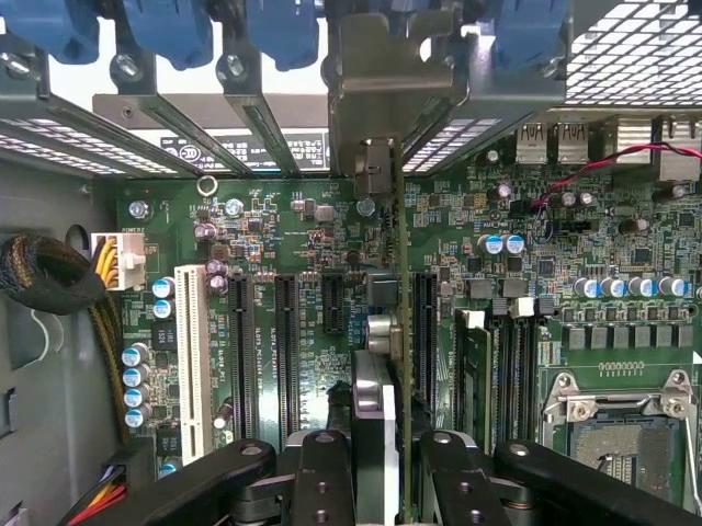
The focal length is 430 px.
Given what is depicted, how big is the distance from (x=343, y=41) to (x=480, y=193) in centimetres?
13.0

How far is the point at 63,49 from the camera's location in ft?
0.244

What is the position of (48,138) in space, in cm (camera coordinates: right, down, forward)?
(-8.0, -3.4, 11.3)

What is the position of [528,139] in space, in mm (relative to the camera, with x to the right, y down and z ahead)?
(74, -53, 178)

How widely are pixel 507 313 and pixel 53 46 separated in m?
0.169

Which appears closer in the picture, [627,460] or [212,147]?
[212,147]

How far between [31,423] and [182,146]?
10.8cm

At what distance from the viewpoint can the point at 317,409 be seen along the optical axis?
0.197 meters

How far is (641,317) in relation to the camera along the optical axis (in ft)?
0.657

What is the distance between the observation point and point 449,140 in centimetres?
12.3

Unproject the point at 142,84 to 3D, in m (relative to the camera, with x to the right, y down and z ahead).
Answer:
(-0.040, -0.035, 0.083)

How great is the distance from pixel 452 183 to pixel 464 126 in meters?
0.090

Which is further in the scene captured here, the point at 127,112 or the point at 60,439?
the point at 60,439

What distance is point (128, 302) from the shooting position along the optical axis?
191mm

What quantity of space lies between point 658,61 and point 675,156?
6.8 cm

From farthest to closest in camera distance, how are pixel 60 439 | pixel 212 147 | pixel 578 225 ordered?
pixel 578 225
pixel 60 439
pixel 212 147

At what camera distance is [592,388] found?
202mm

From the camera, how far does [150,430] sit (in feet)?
0.635

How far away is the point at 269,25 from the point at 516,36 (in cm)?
4.2

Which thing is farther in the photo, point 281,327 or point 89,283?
point 281,327

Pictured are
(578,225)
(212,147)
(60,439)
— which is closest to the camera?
(212,147)

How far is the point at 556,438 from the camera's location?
0.202 m

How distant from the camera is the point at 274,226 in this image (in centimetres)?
19.2
